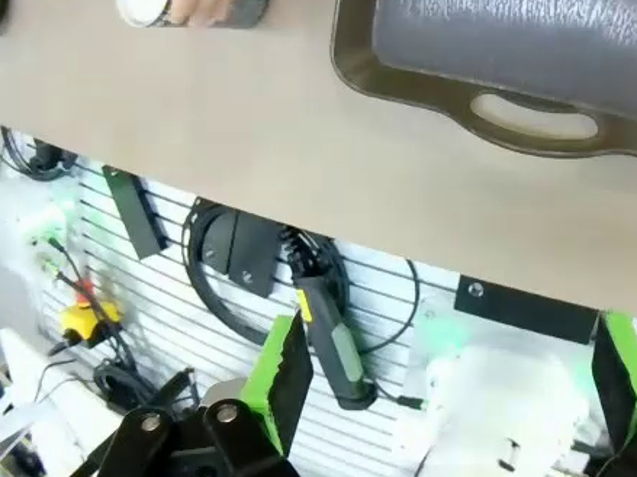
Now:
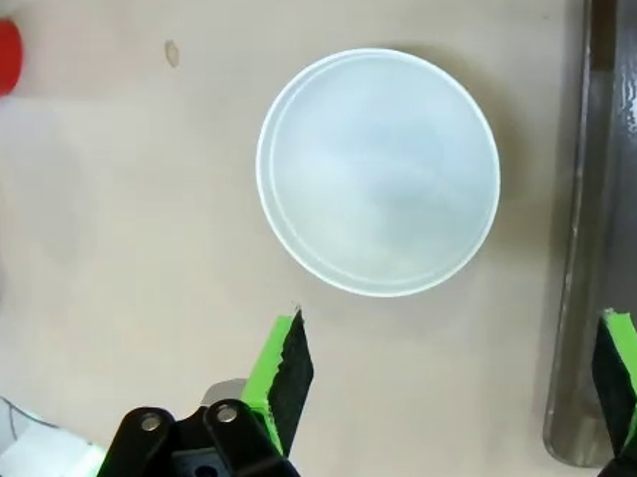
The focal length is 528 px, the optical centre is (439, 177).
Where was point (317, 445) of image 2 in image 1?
[190, 96]
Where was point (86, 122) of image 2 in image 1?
out of view
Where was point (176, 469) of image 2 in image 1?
on the gripper
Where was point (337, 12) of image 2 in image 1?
out of view
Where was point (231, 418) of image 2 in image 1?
on the gripper
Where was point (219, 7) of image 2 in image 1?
out of view
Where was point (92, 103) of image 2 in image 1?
out of view
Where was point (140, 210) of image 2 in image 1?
out of view
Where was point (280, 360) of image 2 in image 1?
on the gripper
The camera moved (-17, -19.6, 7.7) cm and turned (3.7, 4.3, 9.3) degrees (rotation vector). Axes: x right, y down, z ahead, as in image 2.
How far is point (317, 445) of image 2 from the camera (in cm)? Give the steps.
In image 1: (190, 96)
Lens distortion: too large to triangulate
Estimated depth: about 33.3 cm
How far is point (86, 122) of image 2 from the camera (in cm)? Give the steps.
In image 1: out of view, so can't triangulate
Estimated depth: about 30.7 cm
